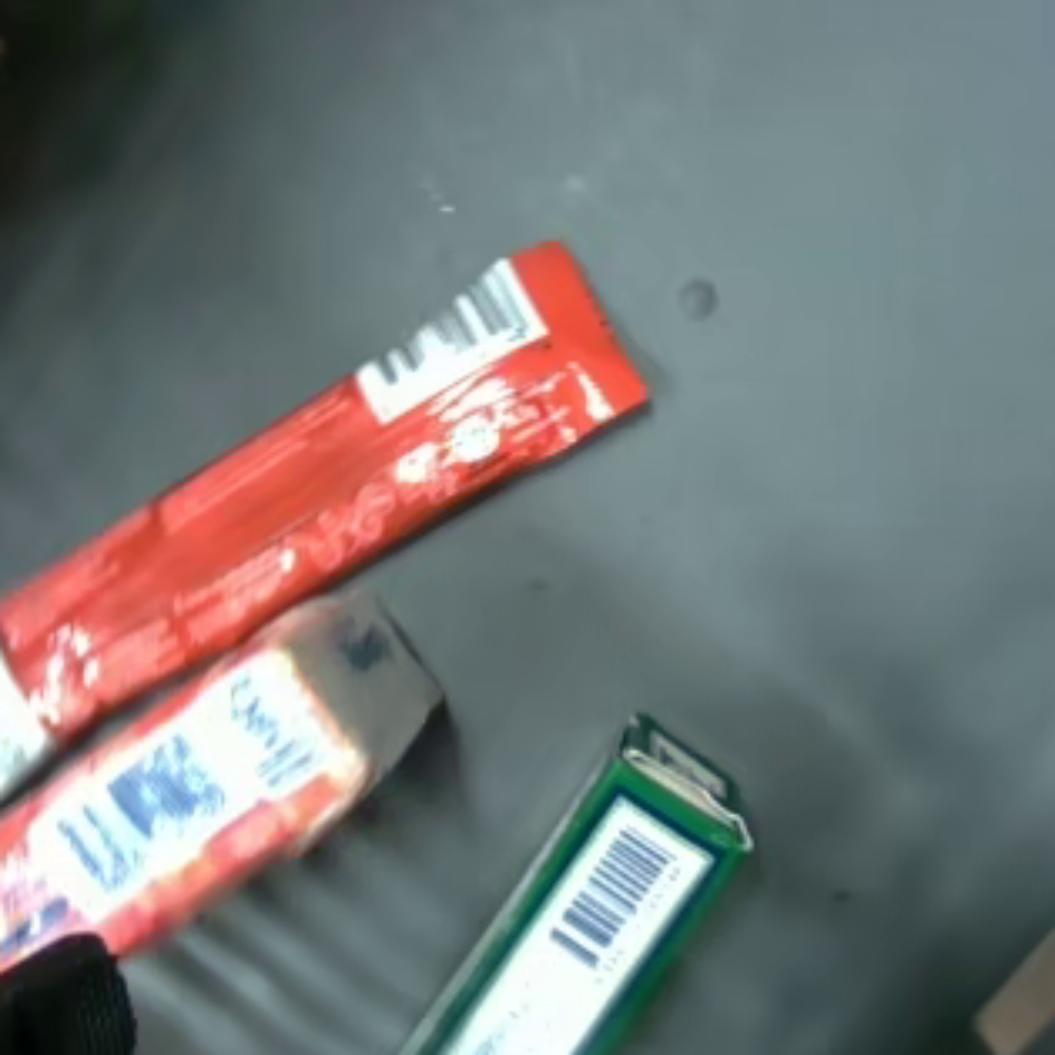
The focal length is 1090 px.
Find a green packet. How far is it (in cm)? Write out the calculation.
Pixel: (540, 999)
Endpoints: (474, 950), (612, 1046)
Span in pixels = sqrt((612 - 474)^2 + (1046 - 950)^2) = 168 px
True span: about 2.7 cm
Distance = focal length * true span / span in pixels = 1090 * 2.7 / 168 = 17.5 cm
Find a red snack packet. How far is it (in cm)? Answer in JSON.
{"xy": [514, 380], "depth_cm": 19.4}
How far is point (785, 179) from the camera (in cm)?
19.1
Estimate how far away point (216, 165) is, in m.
0.196
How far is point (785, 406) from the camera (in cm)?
19.5
